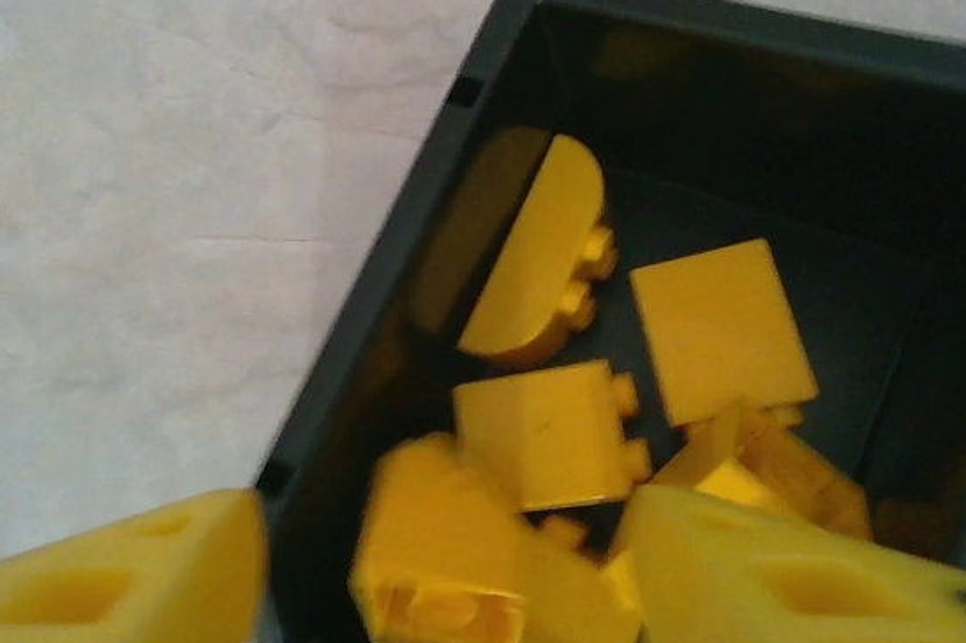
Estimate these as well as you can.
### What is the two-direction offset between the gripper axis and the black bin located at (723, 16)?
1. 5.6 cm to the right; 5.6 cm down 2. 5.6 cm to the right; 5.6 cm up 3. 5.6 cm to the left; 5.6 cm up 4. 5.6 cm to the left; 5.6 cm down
2

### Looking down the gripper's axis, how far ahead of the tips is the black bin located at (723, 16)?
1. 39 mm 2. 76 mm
2

